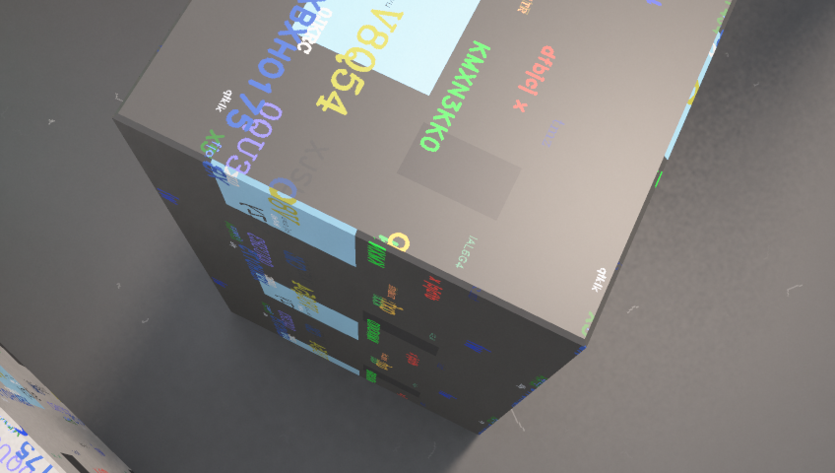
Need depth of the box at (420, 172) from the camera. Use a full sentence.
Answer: The box at (420, 172) lies at roughly 13.5 centimeters from the camera.
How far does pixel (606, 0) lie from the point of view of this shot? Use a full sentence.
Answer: By my estimate, pixel (606, 0) is 14.6 centimeters from the camera.
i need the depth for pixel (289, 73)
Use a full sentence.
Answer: Measured from the camera, pixel (289, 73) is 13.9 centimeters away.
